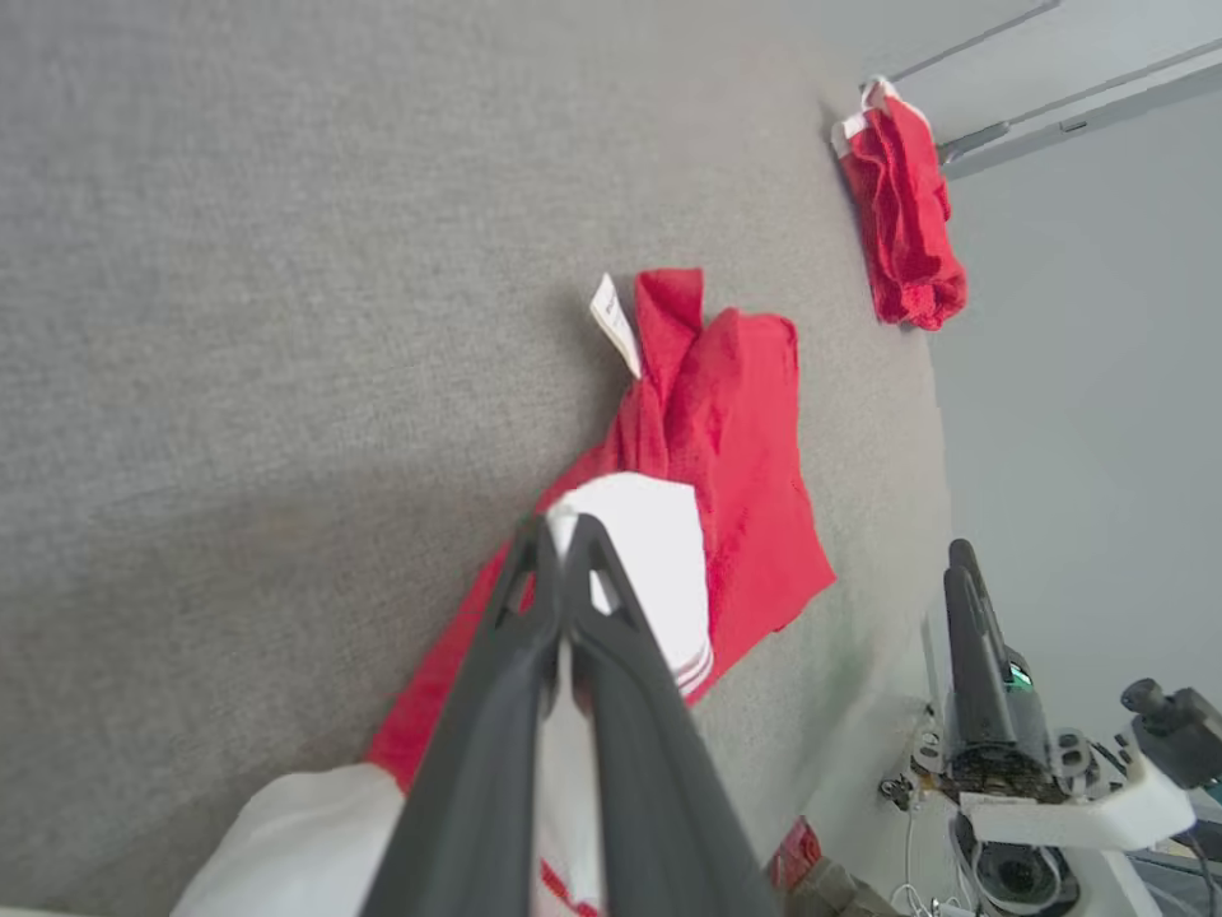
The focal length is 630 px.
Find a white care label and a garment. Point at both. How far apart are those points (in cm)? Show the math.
White care label: at (607, 307), depth ≈ 20.8 cm
Garment: at (885, 138), depth ≈ 40.9 cm
Difference across the image ≈ 26.3 cm
Depth difference = 40.9 - 20.8 = 20.1 cm
Distance = sqrt(difference across the image^2 + depth difference^2) = sqrt(26.3^2 + 20.1^2) = 33.1 cm
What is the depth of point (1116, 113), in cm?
89.1
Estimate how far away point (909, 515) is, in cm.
45.3
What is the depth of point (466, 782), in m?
0.06
